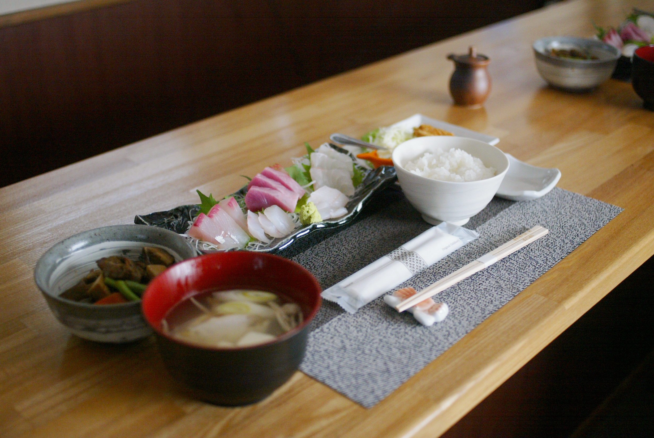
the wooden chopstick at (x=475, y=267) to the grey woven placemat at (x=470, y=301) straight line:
1.6 inches
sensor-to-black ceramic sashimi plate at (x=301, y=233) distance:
27.7 inches
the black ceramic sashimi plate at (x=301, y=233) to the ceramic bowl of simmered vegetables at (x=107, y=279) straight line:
7.0 inches
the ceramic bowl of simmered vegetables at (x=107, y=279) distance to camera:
23.8 inches
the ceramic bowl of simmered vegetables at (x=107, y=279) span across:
4.5 inches
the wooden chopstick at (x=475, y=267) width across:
0.4 inches
